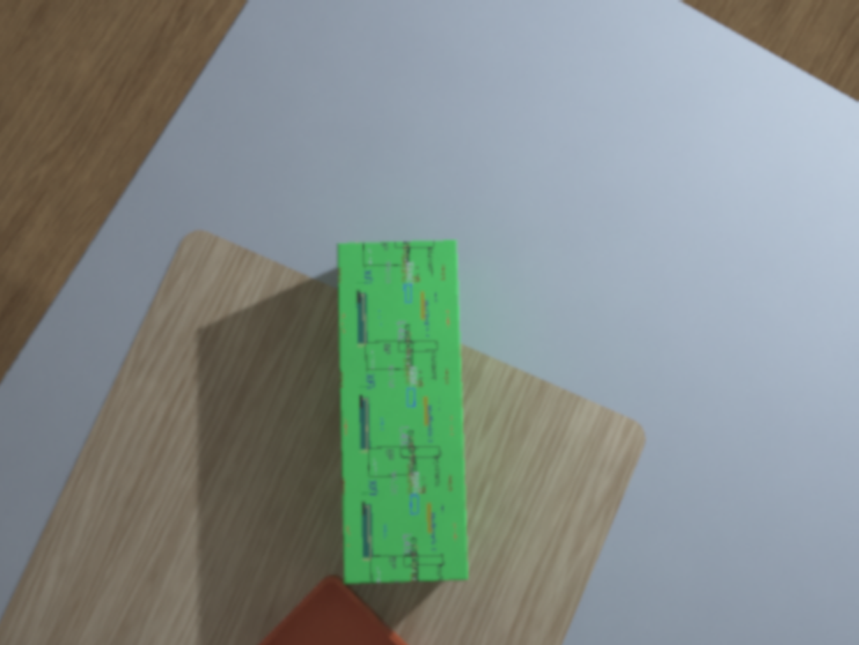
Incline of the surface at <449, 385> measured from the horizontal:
0 deg
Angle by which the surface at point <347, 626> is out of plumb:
90 deg
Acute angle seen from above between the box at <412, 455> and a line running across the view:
88 deg
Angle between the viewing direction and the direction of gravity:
7 deg
